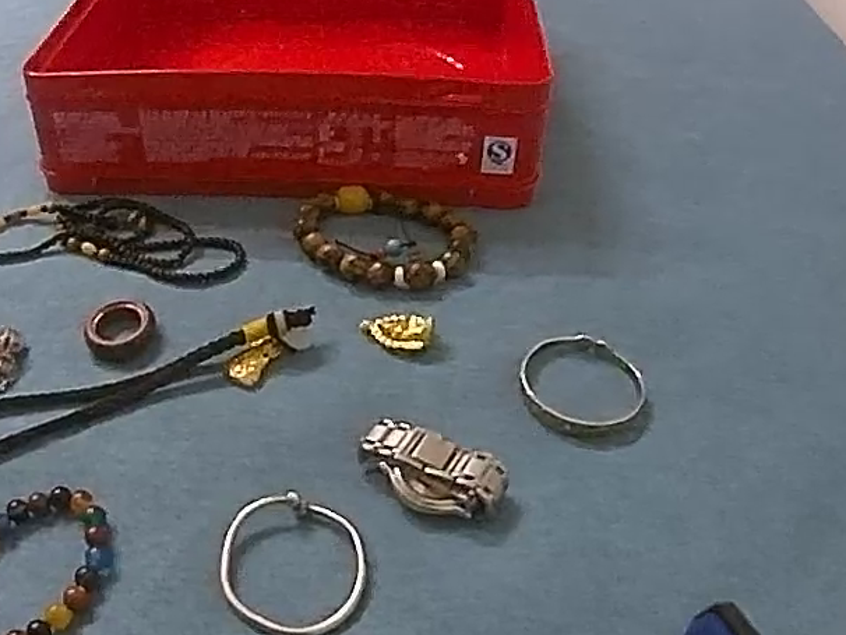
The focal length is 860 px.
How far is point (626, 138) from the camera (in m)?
0.442
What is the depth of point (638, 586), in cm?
25.7
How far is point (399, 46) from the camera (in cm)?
50.9
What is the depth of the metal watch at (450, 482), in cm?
28.1
